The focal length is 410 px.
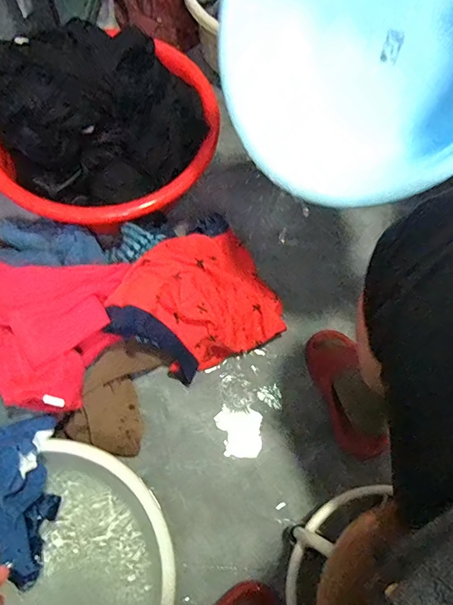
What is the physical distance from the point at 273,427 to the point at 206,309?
0.27 meters

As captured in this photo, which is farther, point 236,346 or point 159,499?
point 236,346

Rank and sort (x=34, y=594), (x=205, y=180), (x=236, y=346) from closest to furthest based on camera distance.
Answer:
(x=34, y=594) → (x=236, y=346) → (x=205, y=180)

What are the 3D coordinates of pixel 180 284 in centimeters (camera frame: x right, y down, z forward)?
(-7.7, -2.7, 68.8)

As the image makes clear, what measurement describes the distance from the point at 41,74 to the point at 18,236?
29.1 cm

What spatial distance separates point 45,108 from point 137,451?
0.63 m

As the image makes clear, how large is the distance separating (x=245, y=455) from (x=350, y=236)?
518mm

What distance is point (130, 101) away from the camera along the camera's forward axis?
820mm

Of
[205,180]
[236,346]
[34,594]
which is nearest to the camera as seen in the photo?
[34,594]

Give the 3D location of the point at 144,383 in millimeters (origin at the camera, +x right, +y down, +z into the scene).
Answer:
(-158, 159, 777)

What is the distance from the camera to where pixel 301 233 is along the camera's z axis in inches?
36.41

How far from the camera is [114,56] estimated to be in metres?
0.84

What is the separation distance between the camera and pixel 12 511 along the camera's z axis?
57.1 cm

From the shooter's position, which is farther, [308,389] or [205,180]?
[205,180]

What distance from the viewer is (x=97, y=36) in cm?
89.0

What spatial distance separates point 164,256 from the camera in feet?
2.27

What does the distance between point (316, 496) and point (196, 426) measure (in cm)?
25.6

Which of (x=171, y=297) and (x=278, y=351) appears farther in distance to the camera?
(x=278, y=351)

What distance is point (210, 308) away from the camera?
0.73 meters

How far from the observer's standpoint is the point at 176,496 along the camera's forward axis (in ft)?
2.33

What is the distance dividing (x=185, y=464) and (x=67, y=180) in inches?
22.62

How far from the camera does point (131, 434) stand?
2.300ft

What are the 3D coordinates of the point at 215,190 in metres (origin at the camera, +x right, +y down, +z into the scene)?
(-0.026, -0.251, 0.986)
